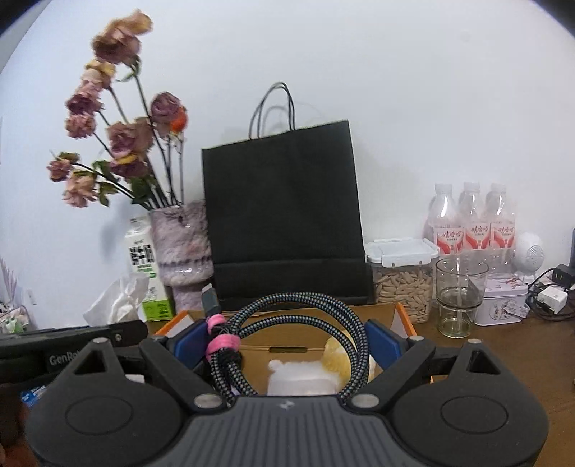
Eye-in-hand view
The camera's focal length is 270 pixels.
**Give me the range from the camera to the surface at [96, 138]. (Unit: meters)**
0.571 meters

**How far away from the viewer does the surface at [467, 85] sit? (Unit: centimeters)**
34.7 centimeters

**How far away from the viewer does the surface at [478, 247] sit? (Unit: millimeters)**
382 millimeters

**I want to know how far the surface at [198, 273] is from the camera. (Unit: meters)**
0.460 meters

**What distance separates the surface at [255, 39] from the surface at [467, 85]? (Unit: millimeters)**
439 millimeters

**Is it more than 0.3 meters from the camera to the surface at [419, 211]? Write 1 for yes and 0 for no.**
1

